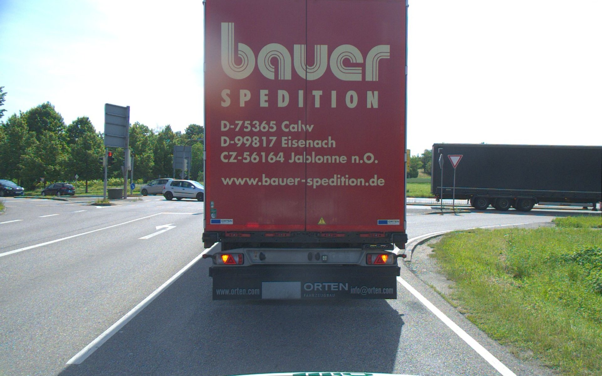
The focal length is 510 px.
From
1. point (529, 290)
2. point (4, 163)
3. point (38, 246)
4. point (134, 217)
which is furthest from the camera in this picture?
point (4, 163)

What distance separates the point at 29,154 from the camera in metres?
73.1

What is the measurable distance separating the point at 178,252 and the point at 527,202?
2632 centimetres

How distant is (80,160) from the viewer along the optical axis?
7118 cm

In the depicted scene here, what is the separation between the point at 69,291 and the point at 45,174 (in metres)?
72.6

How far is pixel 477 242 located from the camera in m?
14.7

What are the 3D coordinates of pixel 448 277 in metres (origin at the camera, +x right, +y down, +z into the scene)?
(2.53, 1.57, 8.98)

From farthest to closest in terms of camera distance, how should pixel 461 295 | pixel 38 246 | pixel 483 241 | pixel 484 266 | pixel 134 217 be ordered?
pixel 134 217
pixel 483 241
pixel 38 246
pixel 484 266
pixel 461 295

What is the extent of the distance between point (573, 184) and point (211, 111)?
30329mm

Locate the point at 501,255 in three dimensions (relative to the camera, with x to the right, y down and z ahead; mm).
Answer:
(5131, 1776, 13278)

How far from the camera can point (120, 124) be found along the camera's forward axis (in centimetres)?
3566

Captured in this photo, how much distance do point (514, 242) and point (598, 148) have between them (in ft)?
68.7

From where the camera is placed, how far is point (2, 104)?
31.2 meters

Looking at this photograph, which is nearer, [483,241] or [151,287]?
[151,287]

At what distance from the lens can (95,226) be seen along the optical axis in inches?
673

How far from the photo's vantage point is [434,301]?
6880mm

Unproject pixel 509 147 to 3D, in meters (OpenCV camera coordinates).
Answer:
(12.67, -2.25, 31.57)

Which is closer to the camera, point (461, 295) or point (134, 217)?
point (461, 295)

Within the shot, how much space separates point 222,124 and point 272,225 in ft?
4.42

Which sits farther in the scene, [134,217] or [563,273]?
[134,217]

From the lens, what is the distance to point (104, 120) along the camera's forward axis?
3428 cm

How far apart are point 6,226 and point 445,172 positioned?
80.6ft

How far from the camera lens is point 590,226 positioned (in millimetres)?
18480
